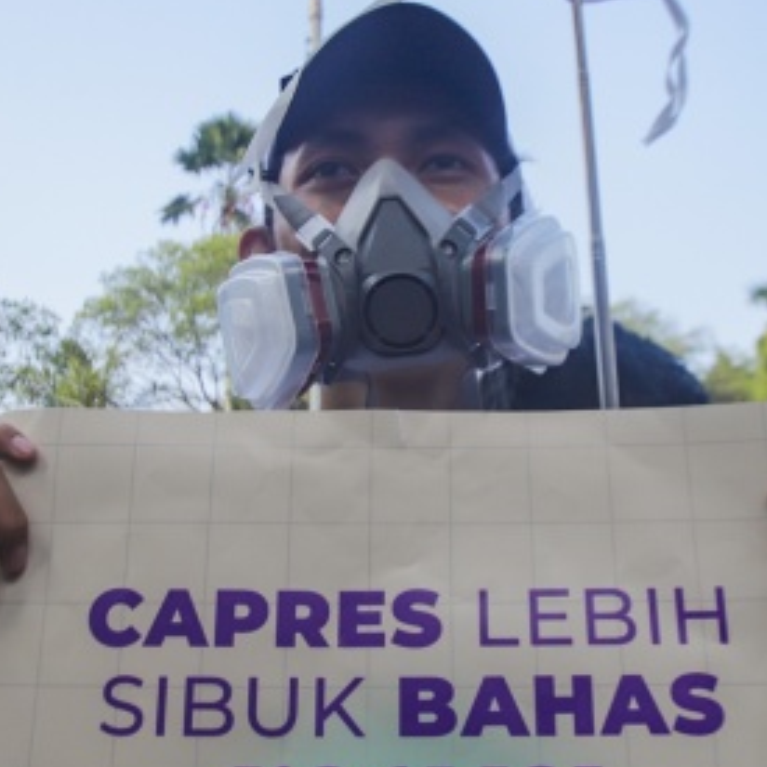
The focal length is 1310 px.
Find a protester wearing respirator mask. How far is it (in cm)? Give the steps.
Pixel: (394, 230)
Endpoints: (389, 405), (403, 4)
Apparent span = √((403 − 389)² + (405 − 4)²) = 401 px
Real span ≈ 32.0 cm
Distance = focal length × real span ÷ apparent span = 1310 × 32.0 ÷ 401 = 104.5 cm
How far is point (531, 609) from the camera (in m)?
0.720
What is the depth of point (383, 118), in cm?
111.6
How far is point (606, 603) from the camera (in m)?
0.722
